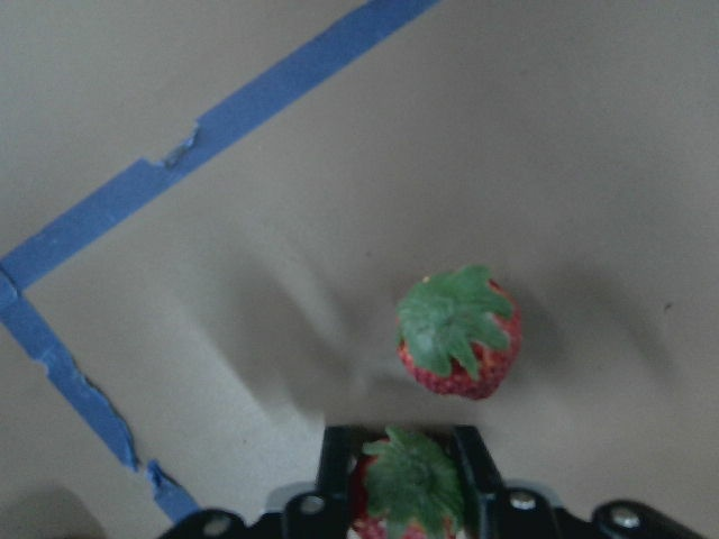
(1) Where along the depth axis is the surface at (10,209), counting from the camera?
Solution: In camera coordinates, the surface at (10,209) has a depth of 134 mm.
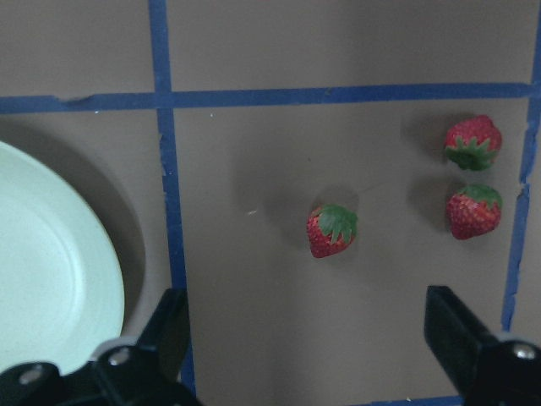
(2) Where along the depth axis is the surface at (3,170), counting from the camera?
Solution: In camera coordinates, the surface at (3,170) has a depth of 226 mm.
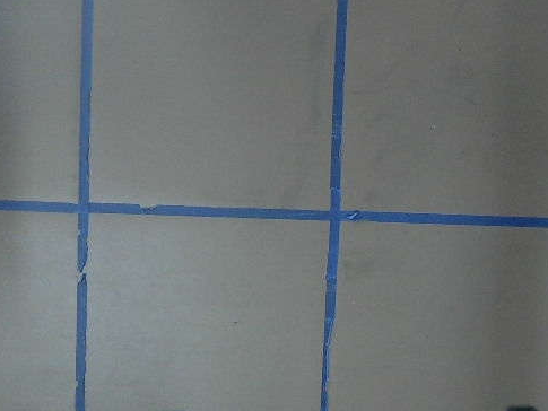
(3) Where along the depth axis is the surface at (403,103), counting from the camera?
Solution: In camera coordinates, the surface at (403,103) has a depth of 504 mm.
